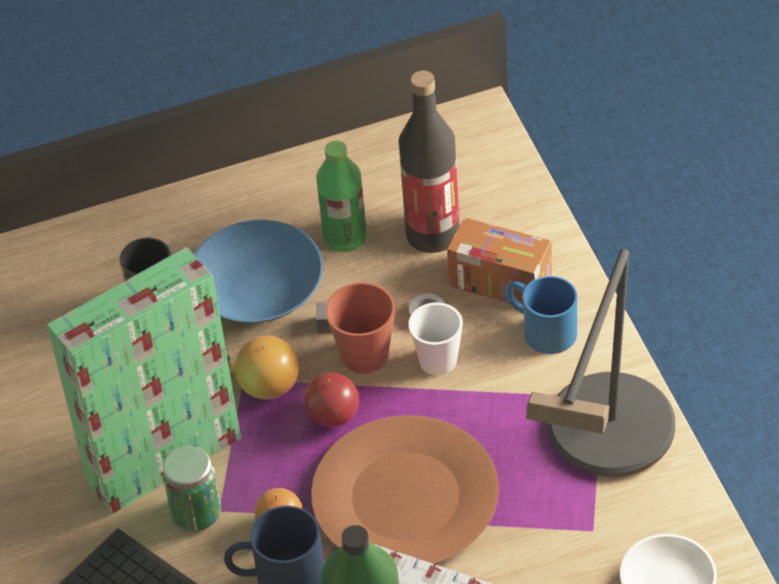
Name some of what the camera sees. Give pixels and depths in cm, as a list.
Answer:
- jar (191, 488): 311.4 cm
- box (145, 376): 307.2 cm

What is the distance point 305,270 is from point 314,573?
0.52 metres

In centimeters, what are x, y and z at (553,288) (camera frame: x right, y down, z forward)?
(21.9, -0.5, 334.0)

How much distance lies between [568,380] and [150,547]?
591 mm

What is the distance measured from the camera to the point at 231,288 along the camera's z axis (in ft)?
11.29

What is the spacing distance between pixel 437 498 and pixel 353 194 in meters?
0.46

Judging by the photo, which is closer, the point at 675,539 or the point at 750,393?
the point at 675,539

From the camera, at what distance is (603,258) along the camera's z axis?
182.79 inches

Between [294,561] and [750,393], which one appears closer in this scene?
[294,561]

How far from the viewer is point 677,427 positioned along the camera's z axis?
324.8 cm

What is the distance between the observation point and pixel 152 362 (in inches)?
120.59

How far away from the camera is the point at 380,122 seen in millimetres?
3636

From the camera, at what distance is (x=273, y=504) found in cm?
313.8

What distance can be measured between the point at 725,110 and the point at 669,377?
0.67 m

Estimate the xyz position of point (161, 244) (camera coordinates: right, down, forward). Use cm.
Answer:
(-30.6, -6.4, 336.1)

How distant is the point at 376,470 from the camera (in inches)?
127.00

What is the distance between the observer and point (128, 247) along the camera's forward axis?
3359 mm

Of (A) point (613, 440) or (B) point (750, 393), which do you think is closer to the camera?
(A) point (613, 440)
